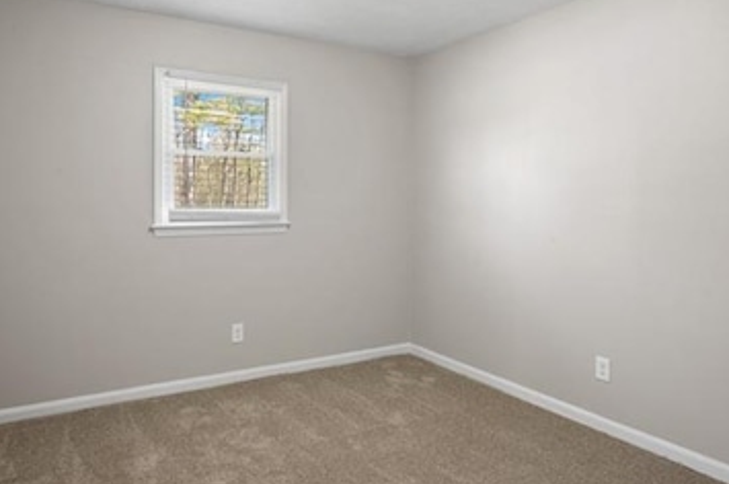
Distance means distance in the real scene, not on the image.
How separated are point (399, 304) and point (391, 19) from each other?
7.60 feet

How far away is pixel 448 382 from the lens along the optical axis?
13.7ft

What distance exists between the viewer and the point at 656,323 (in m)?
3.16

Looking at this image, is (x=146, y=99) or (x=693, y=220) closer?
(x=693, y=220)

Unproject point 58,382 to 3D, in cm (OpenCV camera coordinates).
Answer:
(-187, 84, 336)

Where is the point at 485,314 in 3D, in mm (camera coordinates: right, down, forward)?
(847, 502, 4163)

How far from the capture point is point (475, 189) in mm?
4201

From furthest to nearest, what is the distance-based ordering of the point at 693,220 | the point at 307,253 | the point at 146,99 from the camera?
the point at 307,253, the point at 146,99, the point at 693,220

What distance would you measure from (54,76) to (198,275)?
1.55 m

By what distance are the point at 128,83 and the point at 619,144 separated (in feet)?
9.83

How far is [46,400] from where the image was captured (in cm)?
333

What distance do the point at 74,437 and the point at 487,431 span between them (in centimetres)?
229

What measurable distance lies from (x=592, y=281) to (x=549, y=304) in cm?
35

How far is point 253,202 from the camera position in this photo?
4.11 metres

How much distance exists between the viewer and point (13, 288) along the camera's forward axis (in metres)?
3.18

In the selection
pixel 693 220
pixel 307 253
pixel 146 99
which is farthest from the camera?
pixel 307 253

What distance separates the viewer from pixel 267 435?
319 cm

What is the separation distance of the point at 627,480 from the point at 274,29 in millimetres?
3411

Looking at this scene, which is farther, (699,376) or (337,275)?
(337,275)

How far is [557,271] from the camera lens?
12.0 feet

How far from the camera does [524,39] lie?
3.74 m

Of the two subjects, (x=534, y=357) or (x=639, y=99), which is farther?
(x=534, y=357)

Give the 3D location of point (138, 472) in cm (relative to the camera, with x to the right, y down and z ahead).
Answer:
(-110, 110, 273)
